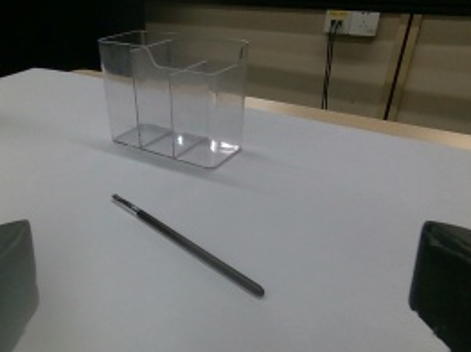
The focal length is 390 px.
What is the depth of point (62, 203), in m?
0.31
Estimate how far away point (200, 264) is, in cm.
24.4
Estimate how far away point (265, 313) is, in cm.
21.0
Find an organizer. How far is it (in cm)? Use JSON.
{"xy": [173, 74], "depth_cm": 32.0}
